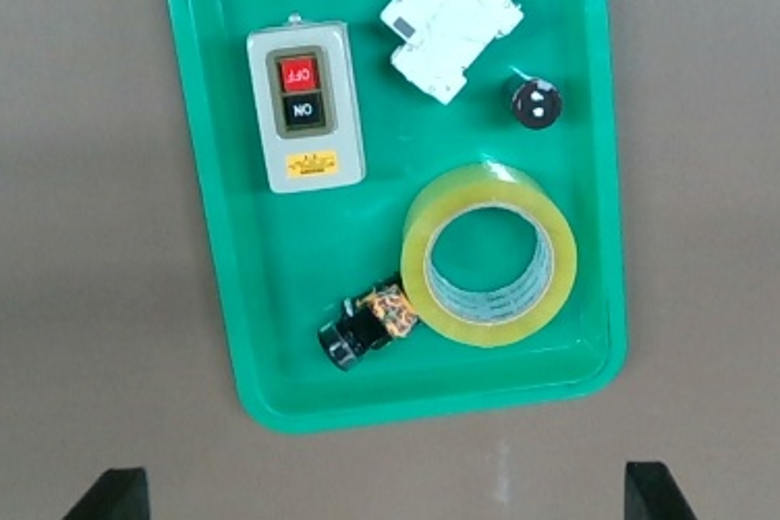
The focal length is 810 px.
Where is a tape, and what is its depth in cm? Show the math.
Location: (498, 318)
Endpoints: (445, 174), (526, 336)
Apparent size = √((526 − 445)² + (336 − 174)²) = 181 px
Real size ≈ 11.6 cm
Depth = focal length × real size / apparent size = 810 × 11.6 / 181 = 51.9 cm
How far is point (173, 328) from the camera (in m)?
0.550
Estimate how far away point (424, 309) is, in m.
0.509
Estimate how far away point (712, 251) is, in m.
0.564
